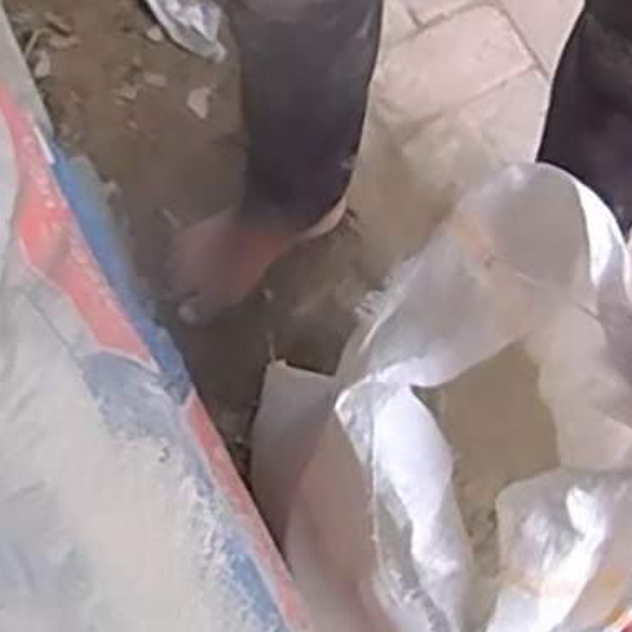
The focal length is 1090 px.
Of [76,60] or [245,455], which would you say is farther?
[76,60]

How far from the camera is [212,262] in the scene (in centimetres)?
112.9

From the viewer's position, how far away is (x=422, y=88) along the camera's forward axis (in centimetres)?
122.4

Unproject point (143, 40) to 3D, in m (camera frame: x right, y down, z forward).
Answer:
(-0.199, -0.317, 1.229)

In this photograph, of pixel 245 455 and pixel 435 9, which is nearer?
pixel 245 455

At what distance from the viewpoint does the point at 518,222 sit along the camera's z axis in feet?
2.50

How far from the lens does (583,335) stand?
76.4cm

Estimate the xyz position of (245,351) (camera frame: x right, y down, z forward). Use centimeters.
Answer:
(-7.3, 3.7, 113.2)

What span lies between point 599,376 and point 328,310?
1.473ft

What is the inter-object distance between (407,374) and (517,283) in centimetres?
9.5

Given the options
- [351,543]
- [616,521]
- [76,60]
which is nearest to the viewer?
[616,521]

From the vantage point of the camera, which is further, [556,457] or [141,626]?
[556,457]

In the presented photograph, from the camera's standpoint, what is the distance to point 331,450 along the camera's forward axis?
0.92m

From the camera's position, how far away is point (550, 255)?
0.74 meters

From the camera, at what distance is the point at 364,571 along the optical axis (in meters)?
0.91

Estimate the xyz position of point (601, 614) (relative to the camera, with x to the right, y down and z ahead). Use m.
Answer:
(0.168, 0.175, 0.658)

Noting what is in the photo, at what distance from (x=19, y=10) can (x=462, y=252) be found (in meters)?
0.73

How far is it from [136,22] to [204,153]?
186 mm

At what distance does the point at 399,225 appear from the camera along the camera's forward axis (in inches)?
46.96

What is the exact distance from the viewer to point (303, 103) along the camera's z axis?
94.2cm

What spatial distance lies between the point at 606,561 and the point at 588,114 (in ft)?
1.17

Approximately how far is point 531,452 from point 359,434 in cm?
28.4

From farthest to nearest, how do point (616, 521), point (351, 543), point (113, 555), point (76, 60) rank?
point (76, 60), point (351, 543), point (113, 555), point (616, 521)
